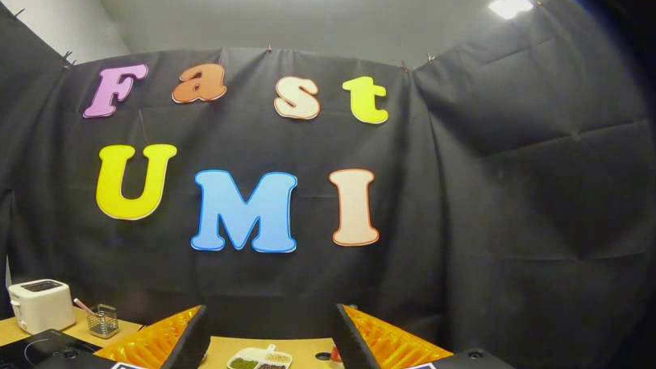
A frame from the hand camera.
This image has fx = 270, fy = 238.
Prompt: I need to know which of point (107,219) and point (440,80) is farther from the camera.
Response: Point (440,80) is further.

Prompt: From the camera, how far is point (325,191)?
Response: Somewhere near 92.8cm.

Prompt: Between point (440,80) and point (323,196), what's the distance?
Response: 84.4cm or so.

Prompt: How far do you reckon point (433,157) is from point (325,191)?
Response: Straight line: 49.2cm.

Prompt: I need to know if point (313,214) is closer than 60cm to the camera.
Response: no

